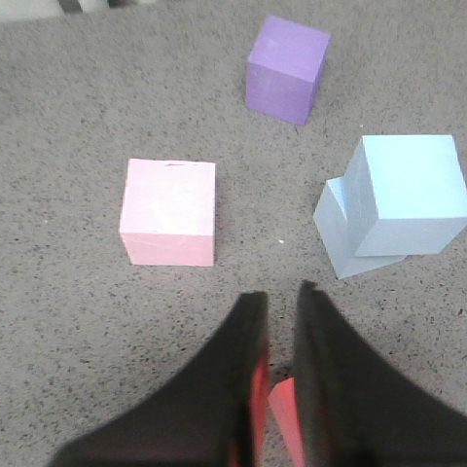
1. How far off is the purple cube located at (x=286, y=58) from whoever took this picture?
approx. 16.1 in
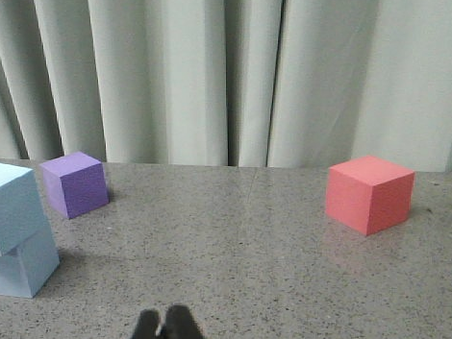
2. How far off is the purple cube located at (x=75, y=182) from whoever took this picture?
approx. 23.1 in
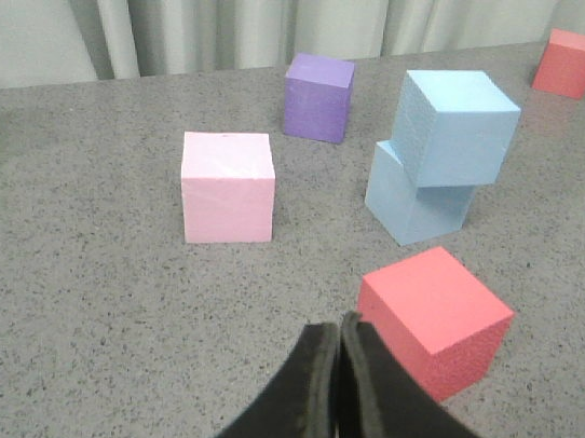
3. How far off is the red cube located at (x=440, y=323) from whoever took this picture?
approx. 11.0 in
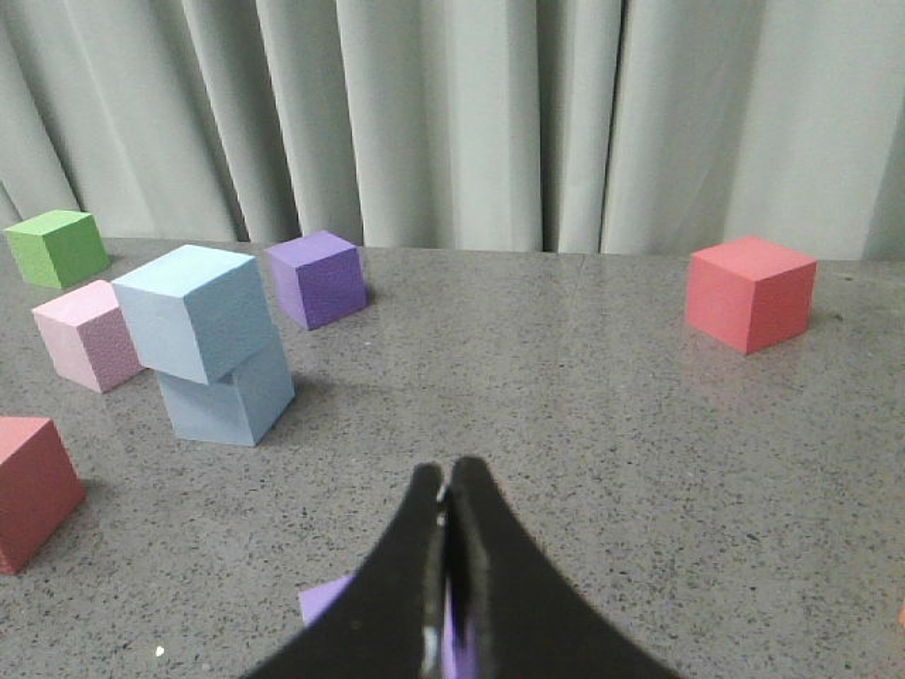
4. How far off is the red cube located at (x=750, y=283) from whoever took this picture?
approx. 19.1 in
